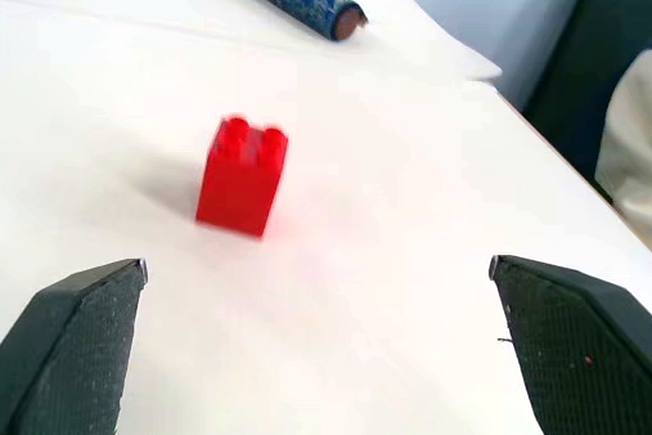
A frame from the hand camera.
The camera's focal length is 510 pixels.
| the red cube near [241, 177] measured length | 0.047 m. |
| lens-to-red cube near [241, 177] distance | 0.211 m. |
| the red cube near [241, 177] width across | 0.031 m. |
